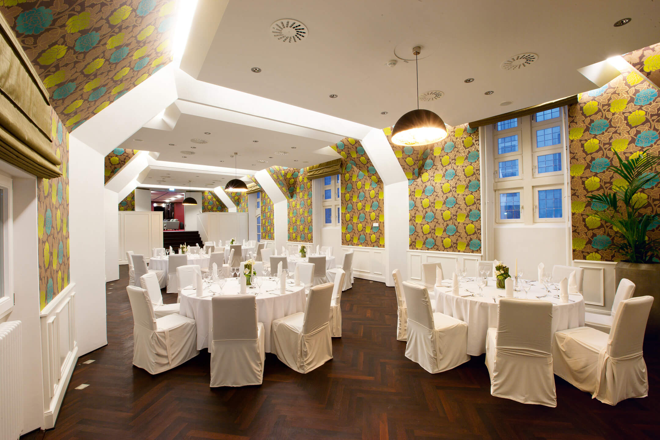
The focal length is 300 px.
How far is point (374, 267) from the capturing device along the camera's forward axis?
8141mm

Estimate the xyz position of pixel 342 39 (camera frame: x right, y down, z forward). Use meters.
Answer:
(0.12, -1.76, 2.90)

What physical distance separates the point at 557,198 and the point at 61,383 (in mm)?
7185

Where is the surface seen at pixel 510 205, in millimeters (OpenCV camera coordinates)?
(3554, -280, 5852)

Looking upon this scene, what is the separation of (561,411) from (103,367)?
14.9 ft

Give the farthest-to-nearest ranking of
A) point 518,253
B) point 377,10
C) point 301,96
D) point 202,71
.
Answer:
point 518,253
point 301,96
point 202,71
point 377,10

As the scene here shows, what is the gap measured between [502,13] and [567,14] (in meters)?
0.56

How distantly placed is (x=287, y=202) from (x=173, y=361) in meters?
8.72

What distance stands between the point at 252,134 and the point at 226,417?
5036 mm

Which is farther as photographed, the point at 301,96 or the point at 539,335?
the point at 301,96

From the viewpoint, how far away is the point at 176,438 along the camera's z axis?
7.16ft

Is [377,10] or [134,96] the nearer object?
[377,10]

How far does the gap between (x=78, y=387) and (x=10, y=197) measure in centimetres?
195

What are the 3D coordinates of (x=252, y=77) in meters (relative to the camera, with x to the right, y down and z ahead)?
(-0.94, -1.74, 3.62)

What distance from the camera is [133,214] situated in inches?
479

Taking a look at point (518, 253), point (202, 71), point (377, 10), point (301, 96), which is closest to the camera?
point (377, 10)

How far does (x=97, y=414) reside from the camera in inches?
98.6

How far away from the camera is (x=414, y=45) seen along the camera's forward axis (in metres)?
3.01

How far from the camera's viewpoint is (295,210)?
1119cm

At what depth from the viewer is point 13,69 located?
5.29ft

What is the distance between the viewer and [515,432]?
86.9 inches

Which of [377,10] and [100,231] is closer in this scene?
[377,10]

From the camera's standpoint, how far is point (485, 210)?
5.88 metres
